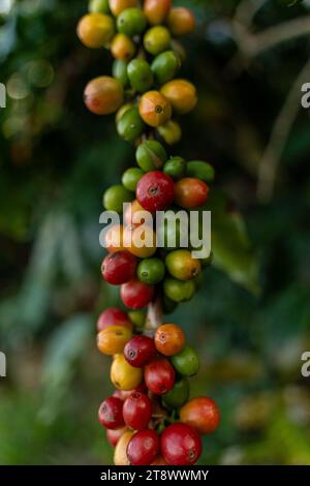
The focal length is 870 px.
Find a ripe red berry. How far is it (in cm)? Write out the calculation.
Location: (155, 191)
Endpoints: (149, 210), (161, 172)
Span in the image = √((161 − 149)² + (210 − 172)²) = 40 px
Actual span ≈ 1.4 cm
Depth = focal length × actual span / span in the image = 870 × 1.4 / 40 = 30.4 cm
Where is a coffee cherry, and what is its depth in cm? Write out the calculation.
Location: (181, 445)
Endpoints: (169, 425), (191, 463)
Span in the image = √((191 − 169)² + (463 − 425)²) = 44 px
Actual span ≈ 1.4 cm
Depth = focal length × actual span / span in the image = 870 × 1.4 / 44 = 27.7 cm
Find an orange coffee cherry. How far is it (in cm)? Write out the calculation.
Location: (103, 95)
Endpoints: (86, 105), (121, 85)
Span in the image = √((121 − 86)² + (105 − 85)²) = 40 px
Actual span ≈ 1.5 cm
Depth = focal length × actual span / span in the image = 870 × 1.5 / 40 = 32.6 cm
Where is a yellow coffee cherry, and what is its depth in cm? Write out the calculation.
Location: (95, 30)
Endpoints: (79, 37), (114, 23)
Span in the image = √((114 − 79)² + (37 − 23)²) = 38 px
Actual span ≈ 1.5 cm
Depth = focal length × actual span / span in the image = 870 × 1.5 / 38 = 34.3 cm
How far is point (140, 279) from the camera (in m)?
0.304
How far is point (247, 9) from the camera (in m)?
0.462
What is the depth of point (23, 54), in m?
0.430
